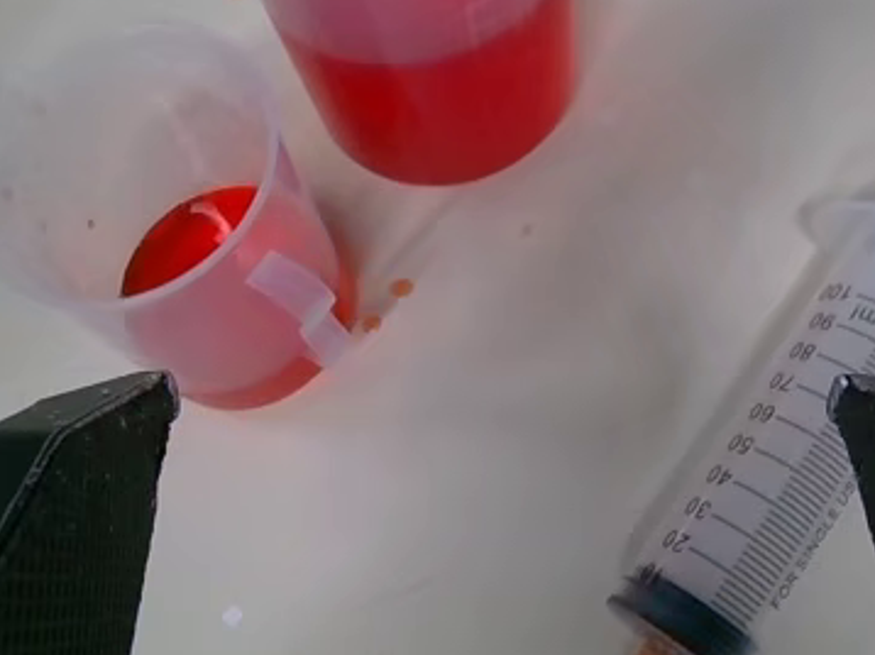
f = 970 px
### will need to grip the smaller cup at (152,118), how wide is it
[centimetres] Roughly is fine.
7 centimetres

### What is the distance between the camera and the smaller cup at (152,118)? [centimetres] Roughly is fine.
26 centimetres

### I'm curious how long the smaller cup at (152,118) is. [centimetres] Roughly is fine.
10 centimetres

